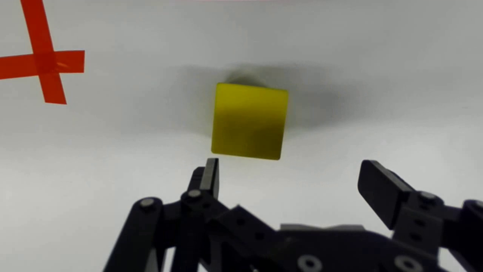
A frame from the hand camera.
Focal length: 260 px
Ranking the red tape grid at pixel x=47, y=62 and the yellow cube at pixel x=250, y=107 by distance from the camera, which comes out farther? the red tape grid
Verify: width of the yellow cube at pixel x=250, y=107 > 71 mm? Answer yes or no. no
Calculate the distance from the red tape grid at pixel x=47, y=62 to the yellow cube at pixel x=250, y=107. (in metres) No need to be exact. 0.18 m
